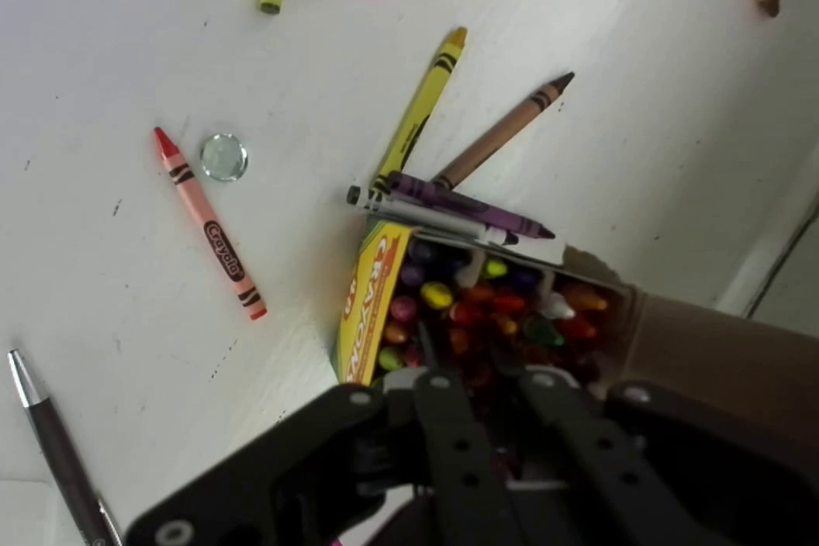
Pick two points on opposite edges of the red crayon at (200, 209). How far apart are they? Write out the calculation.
Actual span ≈ 9.2 cm
Edge pixels: (155, 127), (260, 317)
Span in the image = √((260 − 155)² + (317 − 127)²) = 217 px
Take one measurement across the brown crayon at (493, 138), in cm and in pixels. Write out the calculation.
Actual span ≈ 8.1 cm
Edge pixels: (440, 185), (571, 72)
Span in the image = √((571 − 440)² + (185 − 72)²) = 173 px
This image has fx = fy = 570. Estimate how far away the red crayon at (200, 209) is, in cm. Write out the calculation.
Distance = focal length × actual span / span in the image = 570 × 9.2 / 217 = 24.2 cm
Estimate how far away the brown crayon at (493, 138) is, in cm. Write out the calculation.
Distance = focal length × actual span / span in the image = 570 × 8.1 / 173 = 26.7 cm
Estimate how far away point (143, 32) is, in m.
0.23
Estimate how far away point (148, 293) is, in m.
0.25
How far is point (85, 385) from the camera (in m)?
0.25
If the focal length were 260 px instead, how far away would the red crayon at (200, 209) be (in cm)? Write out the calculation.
Distance = focal length × actual span / span in the image = 260 × 9.2 / 217 = 11.0 cm
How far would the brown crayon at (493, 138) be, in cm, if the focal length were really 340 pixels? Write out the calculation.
Distance = focal length × actual span / span in the image = 340 × 8.1 / 173 = 15.9 cm
